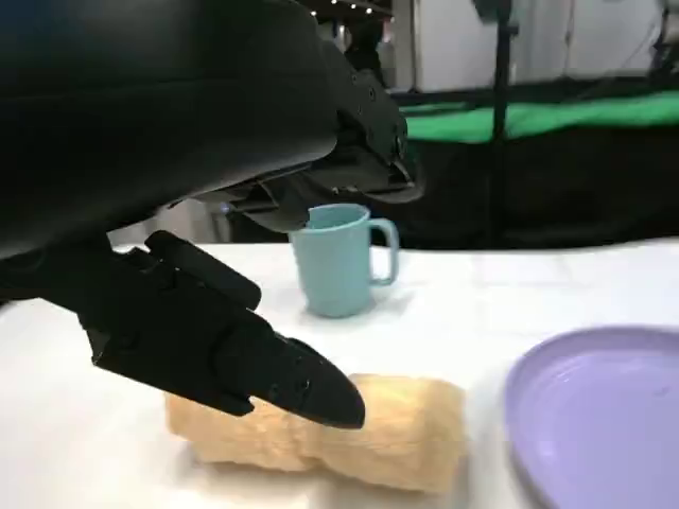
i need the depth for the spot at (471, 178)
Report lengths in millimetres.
854 millimetres
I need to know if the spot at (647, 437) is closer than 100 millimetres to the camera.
No
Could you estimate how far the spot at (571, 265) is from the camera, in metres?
0.449 metres
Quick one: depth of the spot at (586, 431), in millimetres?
250 millimetres
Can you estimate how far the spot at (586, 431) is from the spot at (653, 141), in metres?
0.688 metres
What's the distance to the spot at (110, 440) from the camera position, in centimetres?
30.5 centimetres
